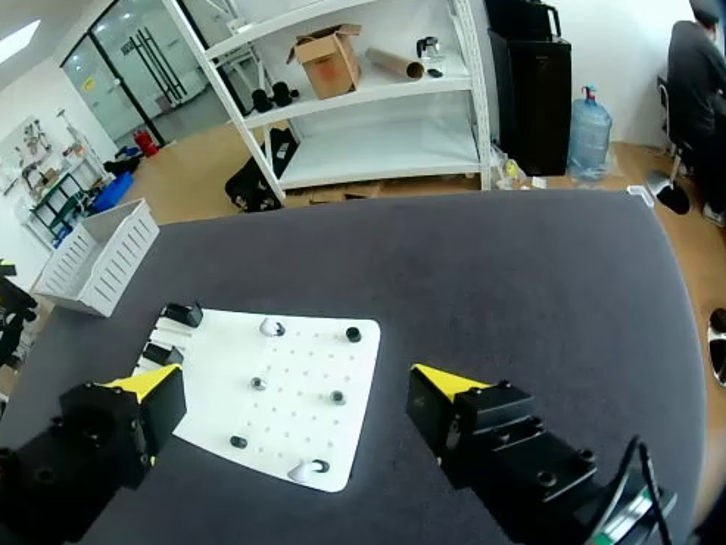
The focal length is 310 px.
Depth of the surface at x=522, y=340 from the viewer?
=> 9.8 in
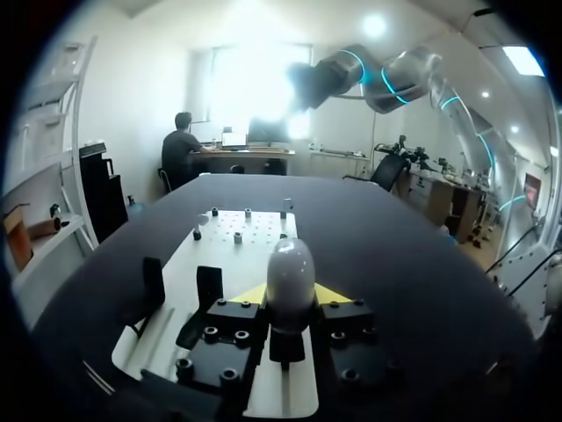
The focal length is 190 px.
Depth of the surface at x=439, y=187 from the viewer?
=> 49.0 in
